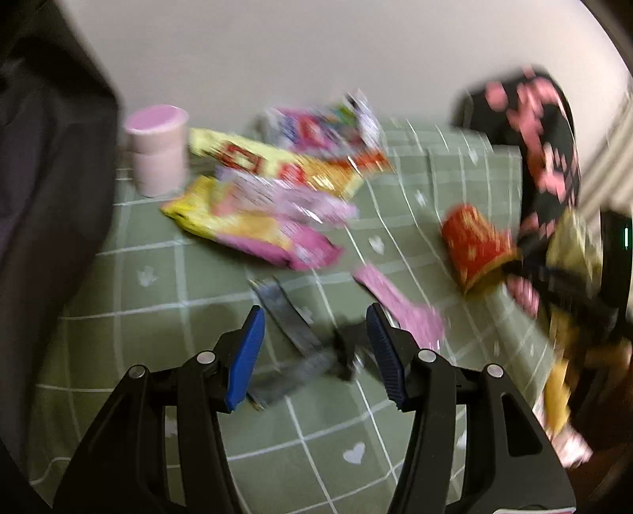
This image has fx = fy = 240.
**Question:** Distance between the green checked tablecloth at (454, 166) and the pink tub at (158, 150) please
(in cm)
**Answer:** 32.4

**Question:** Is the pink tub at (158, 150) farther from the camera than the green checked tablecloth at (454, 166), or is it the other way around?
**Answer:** green checked tablecloth

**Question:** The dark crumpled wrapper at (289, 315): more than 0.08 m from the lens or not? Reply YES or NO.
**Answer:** YES

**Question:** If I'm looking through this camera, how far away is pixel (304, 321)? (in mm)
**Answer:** 157

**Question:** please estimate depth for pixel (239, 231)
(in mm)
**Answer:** 171

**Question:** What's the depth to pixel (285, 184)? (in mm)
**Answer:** 177

